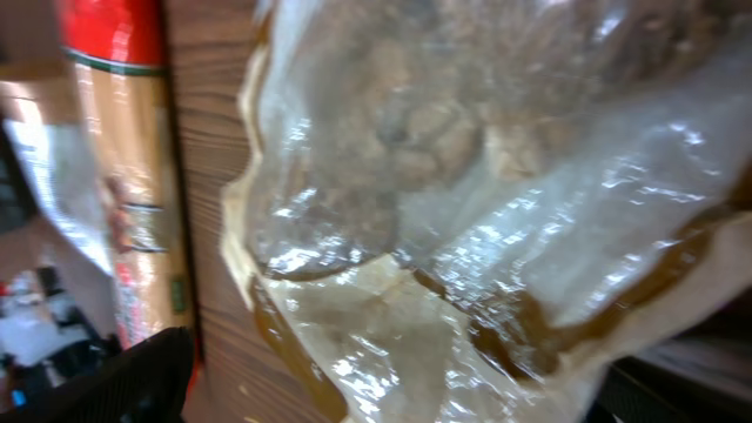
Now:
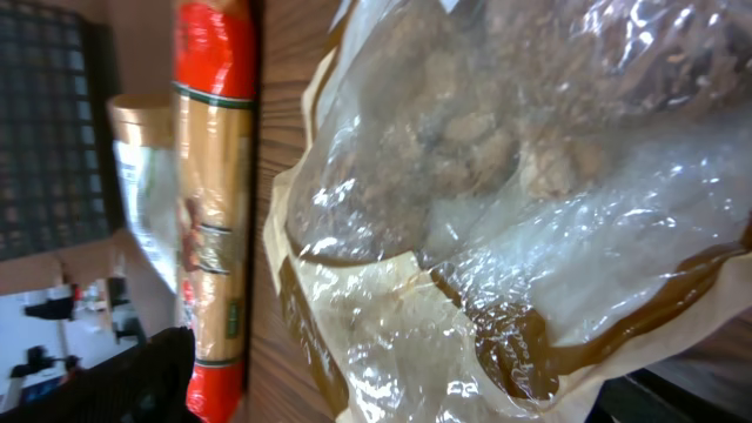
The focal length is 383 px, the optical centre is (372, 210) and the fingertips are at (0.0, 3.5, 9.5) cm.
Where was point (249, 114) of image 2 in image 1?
[161, 82]
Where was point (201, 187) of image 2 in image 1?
[119, 164]
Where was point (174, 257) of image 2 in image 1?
[103, 241]
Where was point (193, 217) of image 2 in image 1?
[117, 197]
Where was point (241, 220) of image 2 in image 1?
[171, 195]
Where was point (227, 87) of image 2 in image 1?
[130, 52]
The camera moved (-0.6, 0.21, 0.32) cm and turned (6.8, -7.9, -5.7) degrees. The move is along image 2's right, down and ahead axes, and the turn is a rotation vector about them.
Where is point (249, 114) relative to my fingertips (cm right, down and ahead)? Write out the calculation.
Match in image 1: (161, 82)
Lens distortion: small
Without the rotation = (161, 82) rotated by (-6.8, 7.9, 5.7) degrees = (241, 121)
Parallax in x = 241 − 249 = -8 px, too small to triangulate
Depth by eye ≈ 21.0 cm
Right of the camera = (x − centre x) × depth / focal length = (249 − 372) × 21.0 / 383 = -6.7 cm
Down from the camera = (y − centre y) × depth / focal length = (114 − 210) × 21.0 / 383 = -5.3 cm
Offset = (right, down, depth) − fingertips = (-6.7, -5.3, 21.0) − (0.0, 3.5, 9.5) = (-6.7, -8.8, 11.5) cm
If I closed now, would that point be between the fingertips? no
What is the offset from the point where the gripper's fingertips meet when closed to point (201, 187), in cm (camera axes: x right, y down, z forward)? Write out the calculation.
Match in image 1: (119, 164)
Lens distortion: small
Without the rotation = (119, 164) rotated by (-6.8, 7.9, 5.7) degrees = (194, 191)
Parallax in x = 194 − 201 = -7 px, too small to triangulate
Depth by eye ≈ 22.3 cm
Right of the camera = (x − centre x) × depth / focal length = (201 − 372) × 22.3 / 383 = -10.0 cm
Down from the camera = (y − centre y) × depth / focal length = (187 − 210) × 22.3 / 383 = -1.3 cm
Offset = (right, down, depth) − fingertips = (-10.0, -1.3, 22.3) − (0.0, 3.5, 9.5) = (-10.0, -4.8, 12.8) cm
If I closed now, would that point be between the fingertips? no
